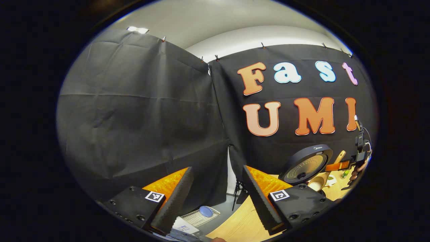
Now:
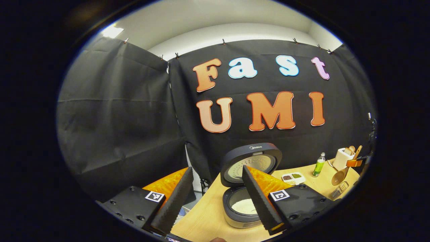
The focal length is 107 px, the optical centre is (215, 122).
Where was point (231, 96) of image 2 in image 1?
[279, 100]
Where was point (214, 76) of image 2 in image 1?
[260, 80]
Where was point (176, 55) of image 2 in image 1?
[216, 57]
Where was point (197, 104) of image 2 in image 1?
[244, 107]
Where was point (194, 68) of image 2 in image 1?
[238, 71]
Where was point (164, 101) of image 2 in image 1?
[210, 103]
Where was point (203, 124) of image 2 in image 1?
[249, 127]
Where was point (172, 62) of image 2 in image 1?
[213, 64]
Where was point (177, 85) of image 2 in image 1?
[221, 88]
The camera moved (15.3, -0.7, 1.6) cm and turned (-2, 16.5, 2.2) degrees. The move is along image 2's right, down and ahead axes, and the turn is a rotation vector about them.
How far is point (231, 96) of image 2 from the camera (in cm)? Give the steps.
Same point in image 1: (279, 100)
Lens distortion: too large to triangulate
Depth by eye ≈ 86.2 cm
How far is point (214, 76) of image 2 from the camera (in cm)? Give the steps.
Same point in image 1: (260, 80)
Lens distortion: too large to triangulate
Depth by eye ≈ 91.2 cm
